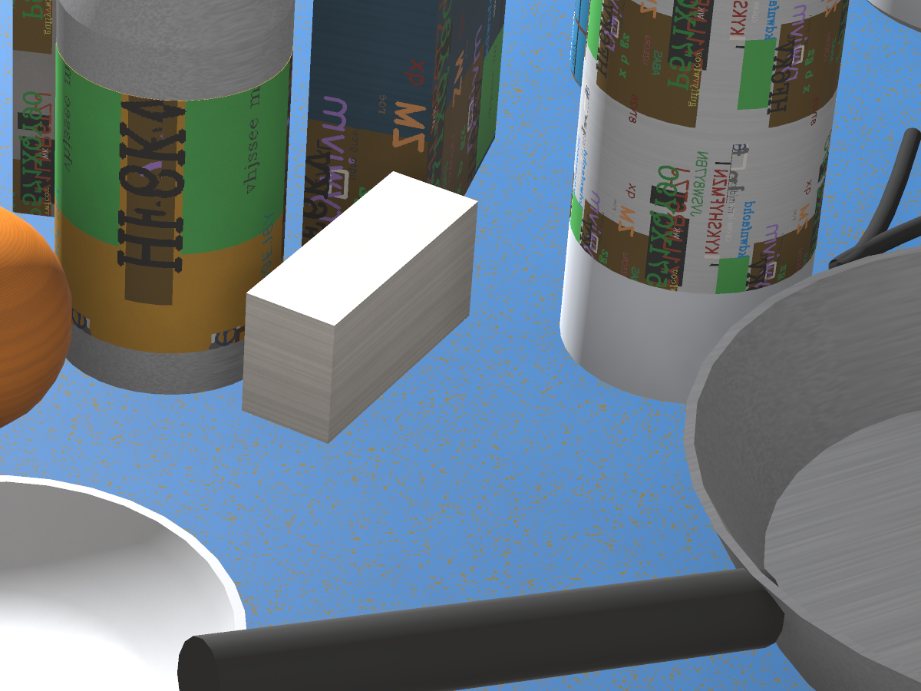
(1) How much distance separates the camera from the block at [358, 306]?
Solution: The distance from the camera to the block at [358, 306] is 114.7 cm.
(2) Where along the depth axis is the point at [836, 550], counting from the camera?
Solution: By my estimate, the point at [836, 550] is 112.5 cm from the camera.
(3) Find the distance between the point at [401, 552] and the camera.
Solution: The scene depth at the point at [401, 552] is 111.8 cm.
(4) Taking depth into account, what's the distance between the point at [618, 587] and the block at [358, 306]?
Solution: Measured point to point, the point at [618, 587] and the block at [358, 306] are 16.1 cm apart.
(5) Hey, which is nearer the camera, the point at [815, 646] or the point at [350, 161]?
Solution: In the comparison between the point at [815, 646] and the point at [350, 161], the closer to the camera is the point at [815, 646].
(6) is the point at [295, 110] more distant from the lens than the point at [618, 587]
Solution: Yes.
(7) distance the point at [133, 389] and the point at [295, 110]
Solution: Going straight from the point at [133, 389] to the point at [295, 110] covers 17.7 cm.
